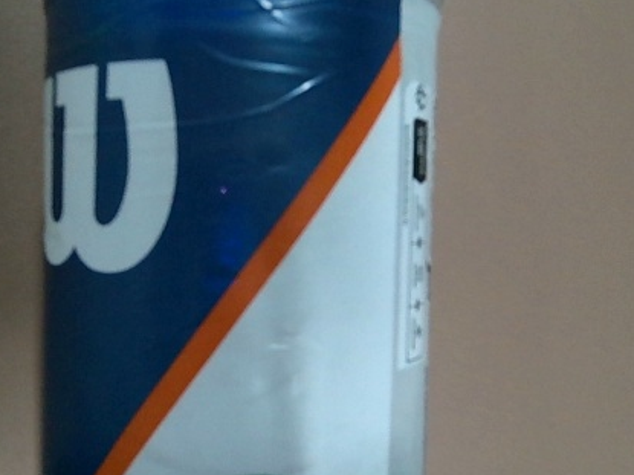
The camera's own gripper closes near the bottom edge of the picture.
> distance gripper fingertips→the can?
114 mm
